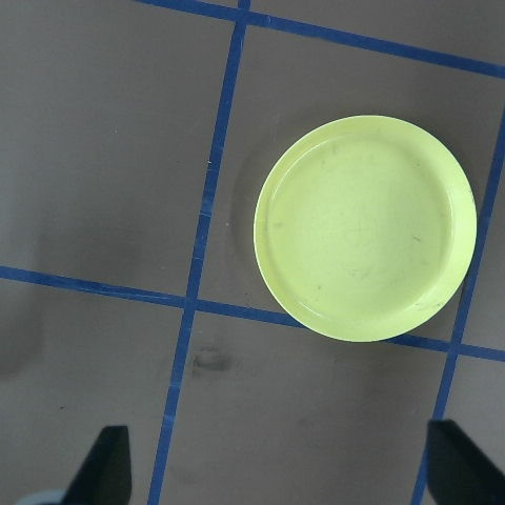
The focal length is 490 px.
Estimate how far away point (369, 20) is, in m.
0.394
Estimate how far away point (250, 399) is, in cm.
42.7
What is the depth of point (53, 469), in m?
0.426
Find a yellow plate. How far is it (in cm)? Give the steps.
Location: (365, 216)
Edge pixels: (365, 116), (365, 340)
Size in pixels = 340 - 116 = 224 px
Real size: about 18.5 cm
Depth = focal length * real size / size in pixels = 490 * 18.5 / 224 = 40.5 cm
